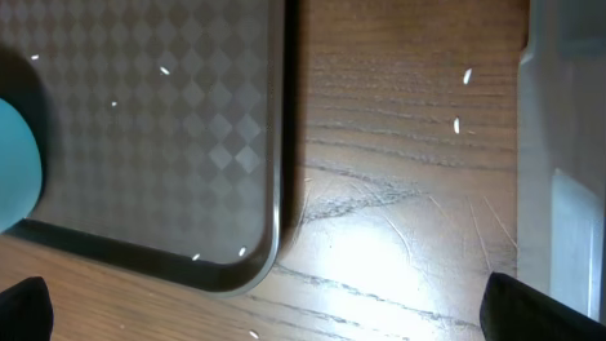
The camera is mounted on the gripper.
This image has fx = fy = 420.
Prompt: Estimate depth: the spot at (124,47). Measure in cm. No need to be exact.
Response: 25cm.

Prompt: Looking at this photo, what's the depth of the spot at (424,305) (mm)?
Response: 221mm.

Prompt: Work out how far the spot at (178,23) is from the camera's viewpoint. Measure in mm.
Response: 230mm.

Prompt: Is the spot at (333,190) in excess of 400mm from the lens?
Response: No.

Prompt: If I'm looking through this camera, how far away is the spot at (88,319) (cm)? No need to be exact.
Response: 32cm.

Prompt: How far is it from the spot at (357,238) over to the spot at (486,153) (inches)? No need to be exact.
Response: 3in.

